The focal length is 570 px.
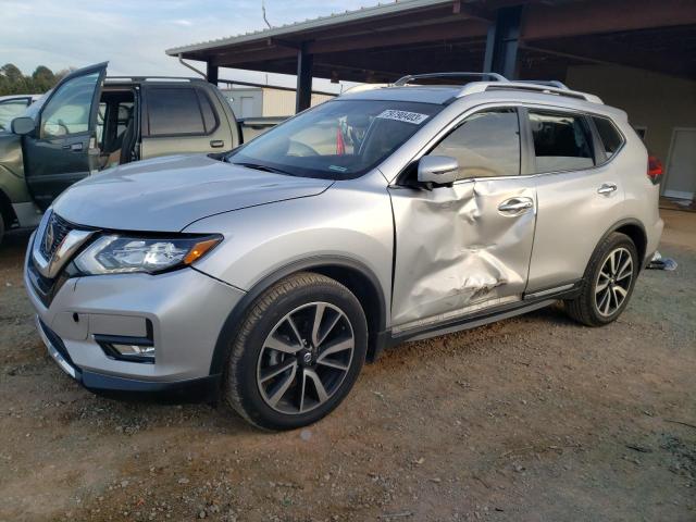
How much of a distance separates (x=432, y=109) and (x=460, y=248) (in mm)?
859

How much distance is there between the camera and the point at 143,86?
19.7 ft

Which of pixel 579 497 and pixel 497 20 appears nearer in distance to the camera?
pixel 579 497

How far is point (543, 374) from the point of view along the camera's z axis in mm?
3771

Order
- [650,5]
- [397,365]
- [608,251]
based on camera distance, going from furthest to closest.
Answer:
[650,5]
[608,251]
[397,365]

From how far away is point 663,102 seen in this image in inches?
620

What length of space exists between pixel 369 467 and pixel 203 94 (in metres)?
4.90

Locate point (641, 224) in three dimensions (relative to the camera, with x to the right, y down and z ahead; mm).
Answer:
(2396, -298, 4641)

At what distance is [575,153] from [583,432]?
6.81 ft

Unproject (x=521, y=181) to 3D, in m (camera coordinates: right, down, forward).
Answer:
(1.13, -0.52, 3.70)

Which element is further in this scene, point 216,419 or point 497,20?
point 497,20

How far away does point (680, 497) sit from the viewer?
8.51 feet

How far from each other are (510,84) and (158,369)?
2.91 metres

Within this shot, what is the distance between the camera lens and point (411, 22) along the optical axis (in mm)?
11070

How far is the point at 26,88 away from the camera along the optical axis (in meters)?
34.7

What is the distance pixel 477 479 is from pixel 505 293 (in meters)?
1.43

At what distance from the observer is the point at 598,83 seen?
17031mm

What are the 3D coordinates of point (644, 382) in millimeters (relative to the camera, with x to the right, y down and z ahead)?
(1973, 807, 3779)

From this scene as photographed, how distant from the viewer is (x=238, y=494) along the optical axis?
242 cm

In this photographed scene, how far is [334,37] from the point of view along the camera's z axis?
13.7 metres

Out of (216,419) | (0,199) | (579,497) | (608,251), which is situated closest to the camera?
(579,497)

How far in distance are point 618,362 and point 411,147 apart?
226 cm

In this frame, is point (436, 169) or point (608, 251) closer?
point (436, 169)
